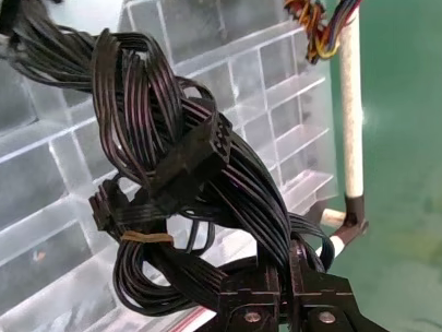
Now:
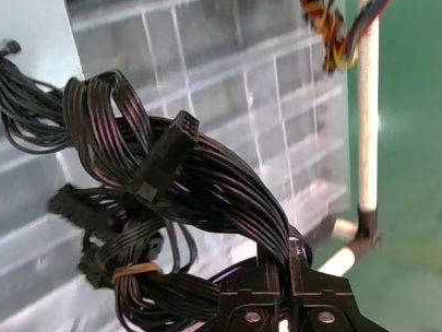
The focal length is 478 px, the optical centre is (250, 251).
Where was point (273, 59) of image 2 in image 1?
[257, 50]
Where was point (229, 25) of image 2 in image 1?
[213, 18]
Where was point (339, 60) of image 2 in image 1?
[322, 49]
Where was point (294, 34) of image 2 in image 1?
[276, 25]
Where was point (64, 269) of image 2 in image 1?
[61, 260]
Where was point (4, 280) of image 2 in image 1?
[3, 272]
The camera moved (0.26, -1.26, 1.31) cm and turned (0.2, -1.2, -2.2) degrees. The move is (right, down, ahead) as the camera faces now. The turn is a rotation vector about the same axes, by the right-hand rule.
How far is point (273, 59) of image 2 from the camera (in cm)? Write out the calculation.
Same point in image 1: (257, 50)
Lens distortion: small
Corrected for the turn = (257, 50) rotated by (-0.2, 1.2, 2.2) degrees = (275, 52)
Shift in y = 52 - 59 = -7 px, too small to triangulate
Depth ≈ 56.6 cm
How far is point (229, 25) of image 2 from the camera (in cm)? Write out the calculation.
Same point in image 1: (213, 18)
Lens distortion: small
Corrected for the turn = (213, 18) rotated by (-0.2, 1.2, 2.2) degrees = (232, 19)
Shift in y = 19 - 25 = -6 px, too small to triangulate
Depth ≈ 50.1 cm
